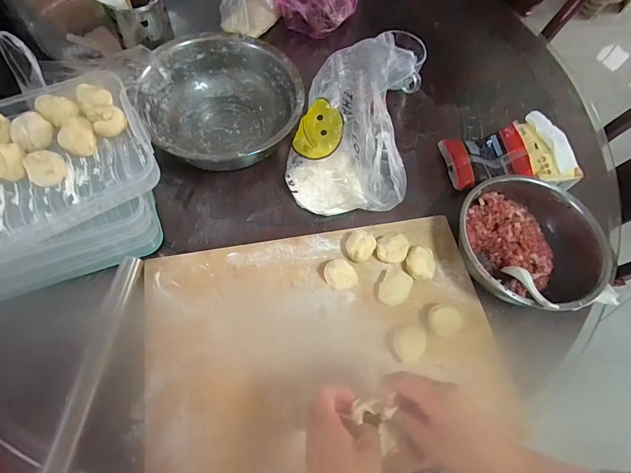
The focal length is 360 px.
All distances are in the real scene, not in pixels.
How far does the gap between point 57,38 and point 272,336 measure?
2.415ft

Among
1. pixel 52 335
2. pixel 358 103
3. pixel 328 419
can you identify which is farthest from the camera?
pixel 358 103

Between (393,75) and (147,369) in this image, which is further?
(393,75)

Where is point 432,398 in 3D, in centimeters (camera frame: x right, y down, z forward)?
(10.0, 13.9, 30.8)

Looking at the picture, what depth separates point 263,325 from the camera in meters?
0.526

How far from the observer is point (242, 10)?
77.8cm

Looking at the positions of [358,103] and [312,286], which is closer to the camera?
[312,286]

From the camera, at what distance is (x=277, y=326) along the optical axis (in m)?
0.528

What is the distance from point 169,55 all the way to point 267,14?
30.5 cm

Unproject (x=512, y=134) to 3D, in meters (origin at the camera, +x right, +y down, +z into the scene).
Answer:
(0.374, -0.193, 0.685)

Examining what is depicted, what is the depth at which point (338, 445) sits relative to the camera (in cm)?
31.4

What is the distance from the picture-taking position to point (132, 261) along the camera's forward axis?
53.6 cm

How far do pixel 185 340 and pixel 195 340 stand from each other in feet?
0.046

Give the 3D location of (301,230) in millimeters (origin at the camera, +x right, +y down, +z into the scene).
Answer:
(-25, -10, 618)

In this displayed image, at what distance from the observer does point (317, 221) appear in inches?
24.68

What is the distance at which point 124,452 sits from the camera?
46.1cm

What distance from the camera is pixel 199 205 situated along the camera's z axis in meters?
0.620

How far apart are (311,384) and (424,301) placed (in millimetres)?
213

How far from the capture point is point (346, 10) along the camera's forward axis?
0.821m

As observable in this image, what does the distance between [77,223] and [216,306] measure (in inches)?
8.43

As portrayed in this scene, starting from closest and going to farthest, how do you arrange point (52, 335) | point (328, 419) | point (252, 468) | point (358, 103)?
point (328, 419), point (252, 468), point (52, 335), point (358, 103)

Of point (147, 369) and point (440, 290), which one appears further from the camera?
point (440, 290)

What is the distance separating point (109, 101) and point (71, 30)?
36.8cm
